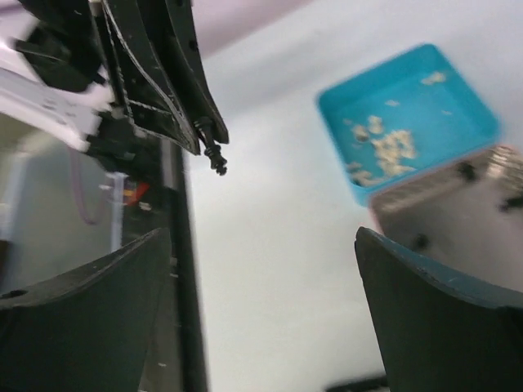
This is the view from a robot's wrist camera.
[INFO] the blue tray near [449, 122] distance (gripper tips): 40.8 cm
